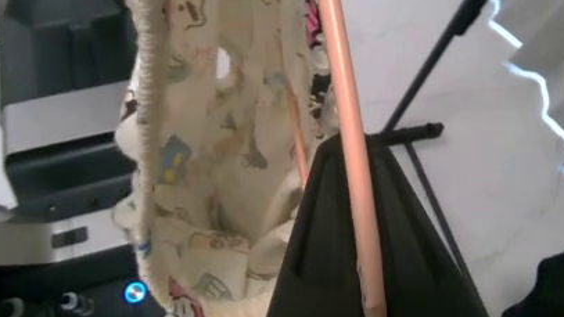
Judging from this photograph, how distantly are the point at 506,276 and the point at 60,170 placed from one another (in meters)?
1.118

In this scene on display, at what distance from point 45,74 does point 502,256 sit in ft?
3.768

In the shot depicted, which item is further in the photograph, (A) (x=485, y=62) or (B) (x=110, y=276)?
(A) (x=485, y=62)

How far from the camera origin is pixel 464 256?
1152 millimetres

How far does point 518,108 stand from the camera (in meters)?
1.416

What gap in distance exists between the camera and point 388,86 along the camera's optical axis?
138.7cm

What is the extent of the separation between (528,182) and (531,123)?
0.725 ft

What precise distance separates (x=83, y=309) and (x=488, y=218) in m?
1.132

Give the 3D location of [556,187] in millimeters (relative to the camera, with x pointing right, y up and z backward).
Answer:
(824, -88, -1291)

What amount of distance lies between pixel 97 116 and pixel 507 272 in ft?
3.649

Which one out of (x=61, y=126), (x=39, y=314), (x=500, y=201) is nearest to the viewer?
(x=39, y=314)

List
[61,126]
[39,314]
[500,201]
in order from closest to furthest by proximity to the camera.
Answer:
[39,314] → [61,126] → [500,201]

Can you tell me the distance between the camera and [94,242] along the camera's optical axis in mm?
361

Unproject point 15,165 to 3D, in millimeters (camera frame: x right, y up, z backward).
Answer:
(-220, -6, -387)

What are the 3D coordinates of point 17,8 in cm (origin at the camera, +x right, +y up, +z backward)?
(-25.2, 14.3, -44.4)

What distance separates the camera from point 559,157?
52.99 inches

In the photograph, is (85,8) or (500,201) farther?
(500,201)

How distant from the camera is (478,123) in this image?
136.6cm

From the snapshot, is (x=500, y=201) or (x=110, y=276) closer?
(x=110, y=276)

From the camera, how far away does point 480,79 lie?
4.770 feet

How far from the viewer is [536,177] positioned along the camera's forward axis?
1.299 meters

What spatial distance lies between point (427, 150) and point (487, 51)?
1.634ft

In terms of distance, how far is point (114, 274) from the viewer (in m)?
0.363
